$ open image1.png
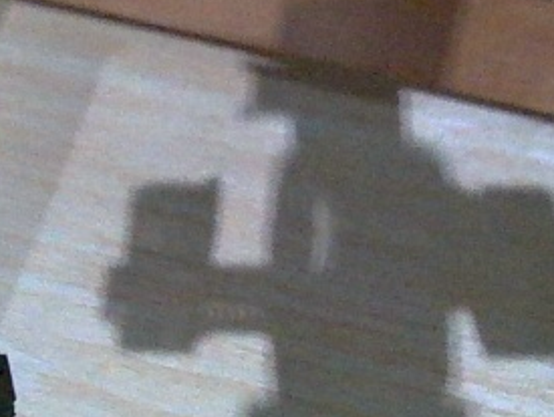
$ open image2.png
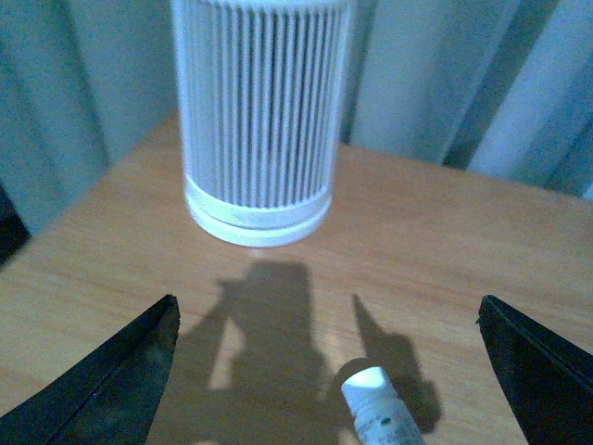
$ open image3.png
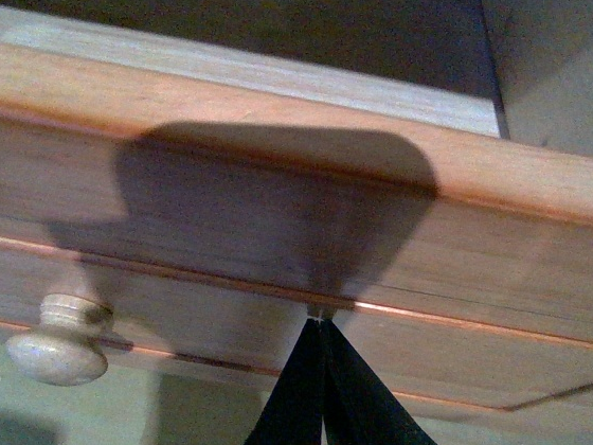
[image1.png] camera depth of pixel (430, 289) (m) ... 0.314
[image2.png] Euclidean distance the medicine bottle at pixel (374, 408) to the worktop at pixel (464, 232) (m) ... 0.190
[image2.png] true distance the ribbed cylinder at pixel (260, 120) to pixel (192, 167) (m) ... 0.067
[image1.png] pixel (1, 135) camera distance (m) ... 0.348
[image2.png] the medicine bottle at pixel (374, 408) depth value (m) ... 0.174
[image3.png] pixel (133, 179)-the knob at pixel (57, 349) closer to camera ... pixel (133, 179)
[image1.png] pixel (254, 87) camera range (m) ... 0.351
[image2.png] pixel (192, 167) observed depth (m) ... 0.255
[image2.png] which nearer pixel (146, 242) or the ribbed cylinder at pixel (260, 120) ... ribbed cylinder at pixel (260, 120)
